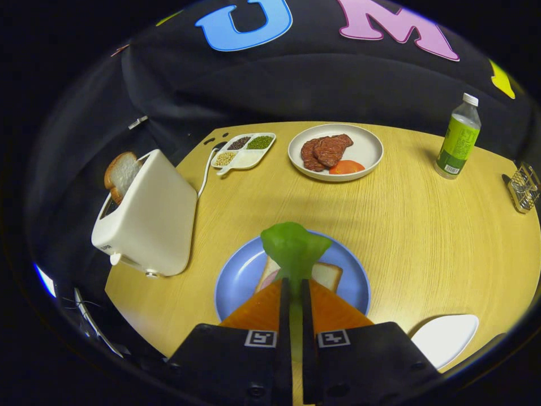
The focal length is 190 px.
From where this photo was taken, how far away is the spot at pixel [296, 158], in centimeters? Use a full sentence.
Seen from the camera, the spot at pixel [296, 158] lies at a depth of 38.0 cm.
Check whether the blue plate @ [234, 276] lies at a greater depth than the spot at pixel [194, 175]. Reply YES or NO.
NO
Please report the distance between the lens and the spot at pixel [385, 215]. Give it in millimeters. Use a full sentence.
From the viewpoint of this photo, the spot at pixel [385, 215] is 253 mm away.
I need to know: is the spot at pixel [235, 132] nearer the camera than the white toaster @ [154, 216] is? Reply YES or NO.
NO
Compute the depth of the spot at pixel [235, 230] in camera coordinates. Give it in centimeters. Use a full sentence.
The spot at pixel [235, 230] appears at a camera distance of 32.4 cm.
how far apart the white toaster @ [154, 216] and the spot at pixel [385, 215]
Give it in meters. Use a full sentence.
The direct distance between the white toaster @ [154, 216] and the spot at pixel [385, 215] works out to 0.357 m.
